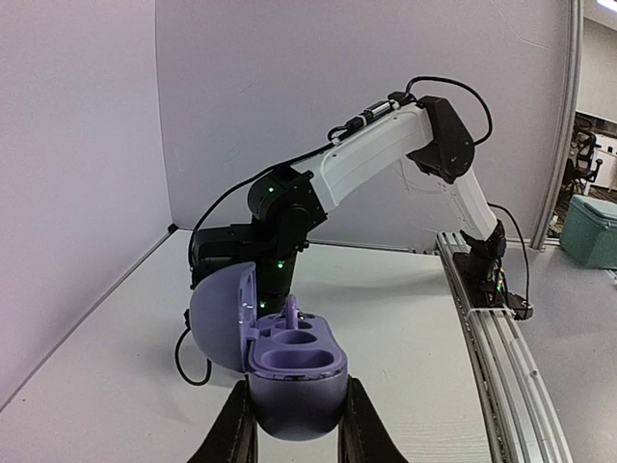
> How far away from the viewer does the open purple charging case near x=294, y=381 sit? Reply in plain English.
Depth: 0.070 m.
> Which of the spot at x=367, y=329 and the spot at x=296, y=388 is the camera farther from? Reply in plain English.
I think the spot at x=367, y=329.
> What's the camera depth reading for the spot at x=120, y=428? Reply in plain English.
The camera is 0.340 m from the spot at x=120, y=428.
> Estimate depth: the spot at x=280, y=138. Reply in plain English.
It's 0.774 m away.
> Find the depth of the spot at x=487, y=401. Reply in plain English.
0.389 m.
